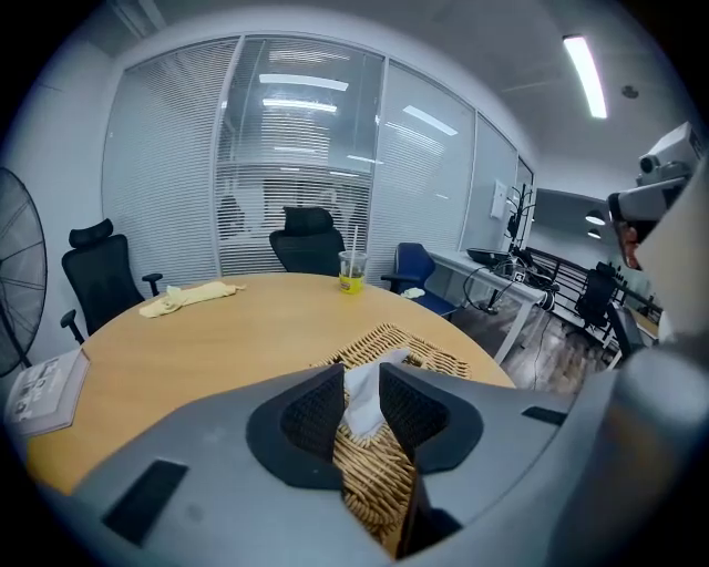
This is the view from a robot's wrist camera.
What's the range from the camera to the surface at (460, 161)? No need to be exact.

49 in

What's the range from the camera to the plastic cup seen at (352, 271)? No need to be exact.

20 in

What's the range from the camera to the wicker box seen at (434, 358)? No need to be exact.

7 in

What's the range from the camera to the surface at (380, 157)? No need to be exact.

41 in

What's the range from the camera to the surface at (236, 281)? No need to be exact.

21 in

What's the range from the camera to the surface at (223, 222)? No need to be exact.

34 in

